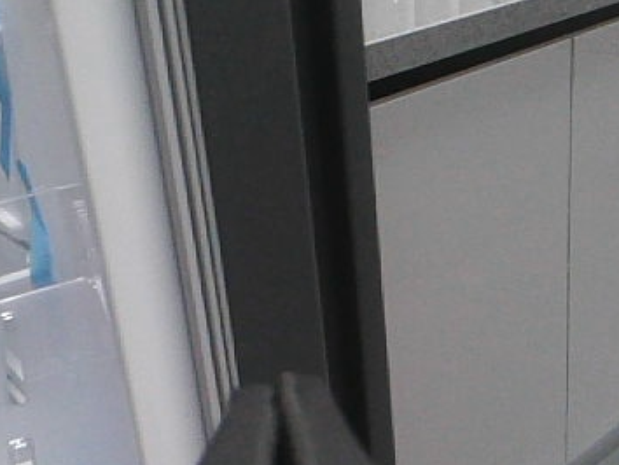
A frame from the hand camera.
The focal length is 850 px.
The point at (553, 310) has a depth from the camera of 106.9 cm.
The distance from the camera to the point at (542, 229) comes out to 102.6 cm.
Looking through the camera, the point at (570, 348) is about 110.4 cm away.
